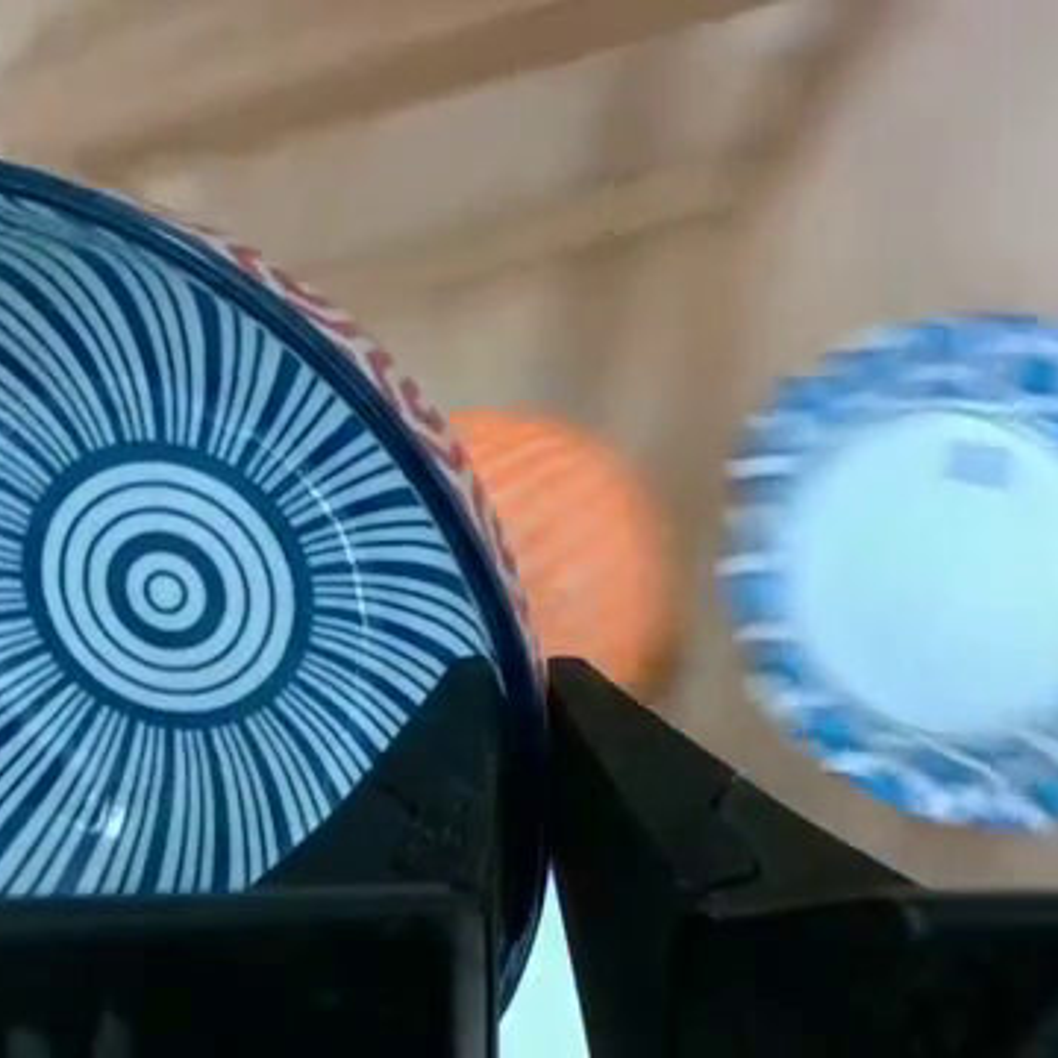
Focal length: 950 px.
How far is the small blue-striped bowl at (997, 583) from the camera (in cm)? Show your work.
True size ~ 19.1 cm
Edges: (976, 823), (1020, 319)
Size in the image = sqrt((1020 - 976)**2 + (823 - 319)**2) = 506 px
Distance from the camera = focal length * true size / size in the image = 950 * 19.1 / 506 = 35.9 cm
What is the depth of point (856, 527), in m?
0.380
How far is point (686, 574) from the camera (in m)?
0.389
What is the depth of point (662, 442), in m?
0.390
